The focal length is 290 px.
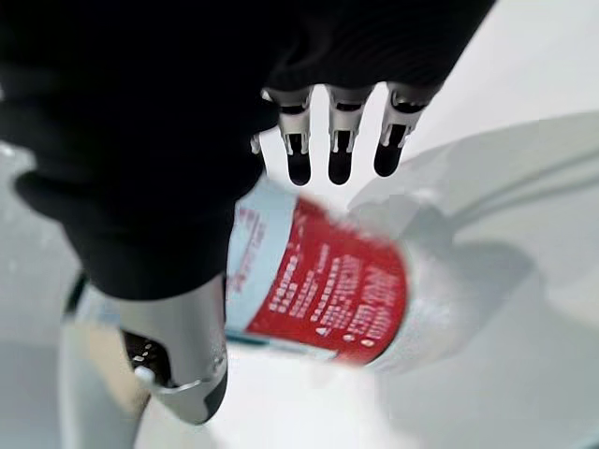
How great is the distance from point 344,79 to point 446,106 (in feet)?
0.554

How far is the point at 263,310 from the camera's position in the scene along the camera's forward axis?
91mm

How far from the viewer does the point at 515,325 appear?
12.4 centimetres

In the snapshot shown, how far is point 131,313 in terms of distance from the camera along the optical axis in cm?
6.2

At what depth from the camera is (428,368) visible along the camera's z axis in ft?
0.473

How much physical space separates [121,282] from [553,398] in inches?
5.89

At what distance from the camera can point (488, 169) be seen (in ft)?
0.525

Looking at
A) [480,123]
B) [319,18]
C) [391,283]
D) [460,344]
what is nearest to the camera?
[319,18]

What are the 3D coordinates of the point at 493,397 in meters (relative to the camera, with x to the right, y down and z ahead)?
(0.085, 0.066, 0.121)

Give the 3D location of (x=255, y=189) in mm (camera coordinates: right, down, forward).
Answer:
(-9, -14, 87)

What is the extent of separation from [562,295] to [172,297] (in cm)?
14.4

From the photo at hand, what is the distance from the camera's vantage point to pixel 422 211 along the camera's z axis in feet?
0.601

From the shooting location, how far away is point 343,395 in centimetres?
17.5

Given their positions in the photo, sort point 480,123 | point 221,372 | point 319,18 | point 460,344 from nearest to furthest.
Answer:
point 319,18 < point 221,372 < point 460,344 < point 480,123

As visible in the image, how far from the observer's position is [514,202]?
143mm

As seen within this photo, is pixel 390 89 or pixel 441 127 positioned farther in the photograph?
pixel 441 127

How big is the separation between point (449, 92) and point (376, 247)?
163 mm

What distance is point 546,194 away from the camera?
0.134m

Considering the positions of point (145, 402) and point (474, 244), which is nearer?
point (474, 244)

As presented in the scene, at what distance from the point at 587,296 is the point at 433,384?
0.071 m

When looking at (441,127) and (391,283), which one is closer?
(391,283)

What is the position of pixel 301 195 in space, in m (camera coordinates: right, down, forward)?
(0.005, -0.014, 0.097)

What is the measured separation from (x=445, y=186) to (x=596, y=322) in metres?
0.096
